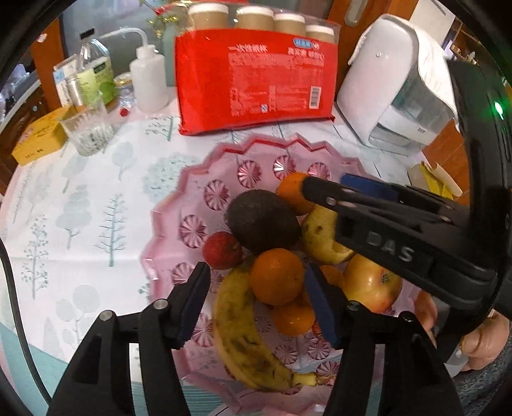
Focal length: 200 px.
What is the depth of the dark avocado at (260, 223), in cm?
17.7
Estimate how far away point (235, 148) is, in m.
0.186
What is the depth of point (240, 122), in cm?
26.4
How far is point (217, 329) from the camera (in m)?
0.122
